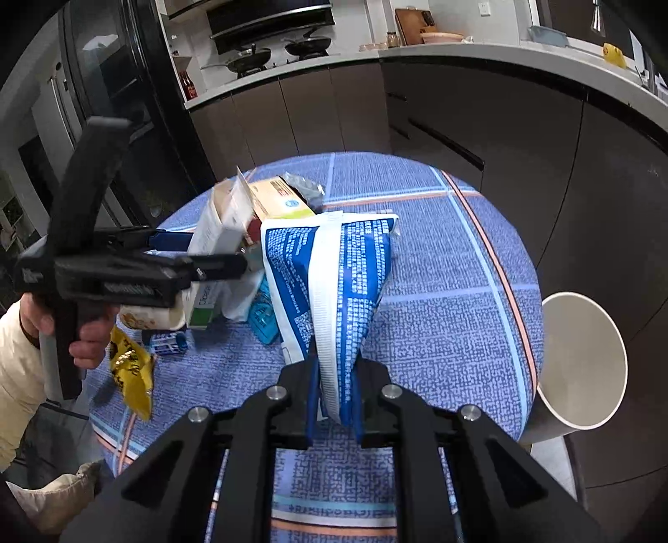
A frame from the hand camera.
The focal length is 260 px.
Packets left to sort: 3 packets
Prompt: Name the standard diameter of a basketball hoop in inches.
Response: 18 inches

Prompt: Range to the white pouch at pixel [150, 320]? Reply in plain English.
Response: I'd say 7.5 inches.

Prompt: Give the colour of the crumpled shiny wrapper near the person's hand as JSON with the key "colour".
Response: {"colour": "yellow"}

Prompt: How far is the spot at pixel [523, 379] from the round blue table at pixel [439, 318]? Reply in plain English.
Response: I get 3.3 inches.

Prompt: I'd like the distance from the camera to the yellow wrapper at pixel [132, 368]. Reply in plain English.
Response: Close to 6.3 inches.

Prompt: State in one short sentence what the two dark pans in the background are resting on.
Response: The two dark pans are resting on the stove.

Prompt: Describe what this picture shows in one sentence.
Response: A black gripper holds a blue and white packet over a cloth-covered round table with boxes and wrappers on it, in a kitchen where a person's hand holds another black device.

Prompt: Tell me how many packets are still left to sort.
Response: 3 packets

